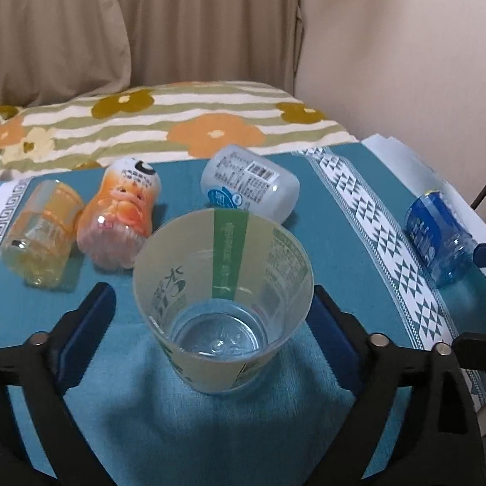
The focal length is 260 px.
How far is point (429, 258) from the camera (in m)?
0.186
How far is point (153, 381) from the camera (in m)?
0.143
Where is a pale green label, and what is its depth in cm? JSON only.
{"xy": [223, 290], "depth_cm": 15.2}
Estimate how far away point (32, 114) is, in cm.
89.2
